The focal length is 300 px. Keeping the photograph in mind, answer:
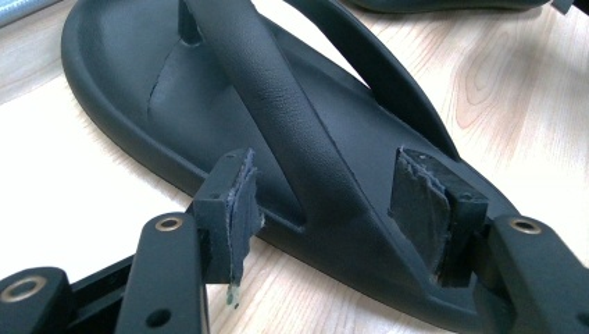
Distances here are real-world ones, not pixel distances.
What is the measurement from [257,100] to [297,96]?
16 mm

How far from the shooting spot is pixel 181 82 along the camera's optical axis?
0.16 m

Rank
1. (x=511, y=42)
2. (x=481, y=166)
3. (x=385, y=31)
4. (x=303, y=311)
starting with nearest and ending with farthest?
(x=303, y=311) < (x=481, y=166) < (x=385, y=31) < (x=511, y=42)

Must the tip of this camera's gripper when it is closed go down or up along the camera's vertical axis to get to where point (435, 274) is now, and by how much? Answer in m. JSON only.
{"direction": "down", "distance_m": 0.027}

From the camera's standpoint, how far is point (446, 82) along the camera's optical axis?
0.24m

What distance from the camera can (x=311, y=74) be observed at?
17.3 centimetres

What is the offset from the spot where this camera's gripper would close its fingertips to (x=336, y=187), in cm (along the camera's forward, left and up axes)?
(0.8, -0.7, -0.6)

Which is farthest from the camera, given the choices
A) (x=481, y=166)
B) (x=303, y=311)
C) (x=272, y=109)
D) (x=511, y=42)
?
(x=511, y=42)

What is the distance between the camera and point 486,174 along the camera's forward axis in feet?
0.69

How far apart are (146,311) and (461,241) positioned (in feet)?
0.23

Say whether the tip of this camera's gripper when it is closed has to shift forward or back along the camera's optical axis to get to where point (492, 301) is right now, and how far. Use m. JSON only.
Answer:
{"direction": "back", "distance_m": 0.046}

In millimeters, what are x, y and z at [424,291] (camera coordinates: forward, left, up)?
(127, -55, -53)

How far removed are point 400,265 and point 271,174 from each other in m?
0.07

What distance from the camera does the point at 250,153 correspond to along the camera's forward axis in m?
0.10

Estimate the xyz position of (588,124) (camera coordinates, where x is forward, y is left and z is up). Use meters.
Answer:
(0.269, -0.264, 0.038)

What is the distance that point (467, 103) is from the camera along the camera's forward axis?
0.23m

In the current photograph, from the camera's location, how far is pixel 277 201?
0.402 ft

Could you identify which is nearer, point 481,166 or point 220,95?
point 220,95

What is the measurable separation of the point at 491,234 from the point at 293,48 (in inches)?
5.70

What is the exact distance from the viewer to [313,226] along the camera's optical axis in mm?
127

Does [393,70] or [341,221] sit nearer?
[341,221]

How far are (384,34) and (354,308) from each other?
0.20 metres

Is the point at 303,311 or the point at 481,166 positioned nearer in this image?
the point at 303,311

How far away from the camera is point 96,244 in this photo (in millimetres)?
129

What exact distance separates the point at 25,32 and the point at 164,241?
0.17m

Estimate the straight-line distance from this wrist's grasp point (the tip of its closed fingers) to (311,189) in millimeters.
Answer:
13

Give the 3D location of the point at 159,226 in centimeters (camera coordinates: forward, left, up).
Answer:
(6.9, 3.1, -1.4)
